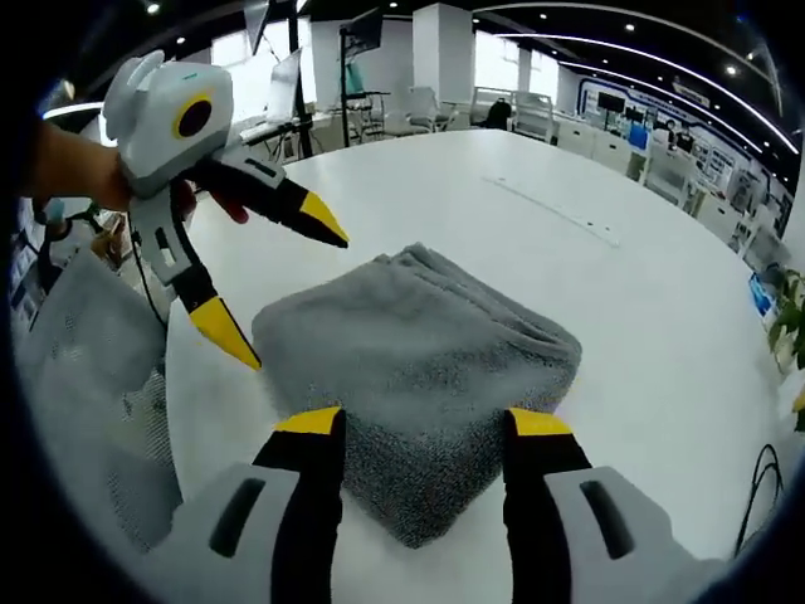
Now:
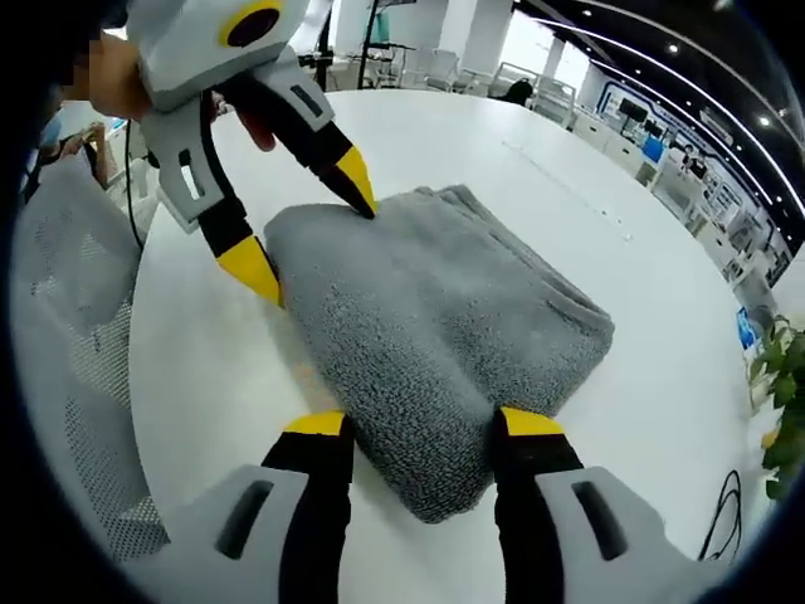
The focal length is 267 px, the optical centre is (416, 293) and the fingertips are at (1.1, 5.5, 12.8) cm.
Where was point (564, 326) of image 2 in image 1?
[526, 362]
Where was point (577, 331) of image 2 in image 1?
[541, 364]
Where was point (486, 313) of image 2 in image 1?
[443, 368]
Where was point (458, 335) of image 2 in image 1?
[418, 390]
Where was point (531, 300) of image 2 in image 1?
[490, 344]
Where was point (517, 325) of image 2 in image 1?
[477, 370]
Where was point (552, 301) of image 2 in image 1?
[513, 341]
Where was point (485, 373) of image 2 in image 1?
[447, 419]
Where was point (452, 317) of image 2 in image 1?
[411, 376]
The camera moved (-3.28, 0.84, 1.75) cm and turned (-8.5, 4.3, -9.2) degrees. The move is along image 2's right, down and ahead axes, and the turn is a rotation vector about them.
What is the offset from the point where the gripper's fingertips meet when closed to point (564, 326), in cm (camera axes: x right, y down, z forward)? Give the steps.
Match in image 1: (526, 362)
Lens distortion: too large to triangulate
Depth by eye ≈ 14.2 cm
Right of the camera ≈ 8.8 cm
Down from the camera ≈ 2.0 cm
From the fingertips = (right, down, depth) − fingertips = (8.8, 2.0, 14.2) − (1.1, 5.5, 12.8) = (7.7, -3.5, 1.4) cm
Would closing now pinch that exact spot? no
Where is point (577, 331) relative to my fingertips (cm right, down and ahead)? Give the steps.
Match in image 1: (541, 364)
Lens distortion: too large to triangulate
Depth by eye ≈ 13.9 cm
Right of the camera ≈ 9.7 cm
Down from the camera ≈ 2.3 cm
From the fingertips = (right, down, depth) − fingertips = (9.7, 2.3, 13.9) − (1.1, 5.5, 12.8) = (8.6, -3.2, 1.1) cm
Would closing now pinch that exact spot? no
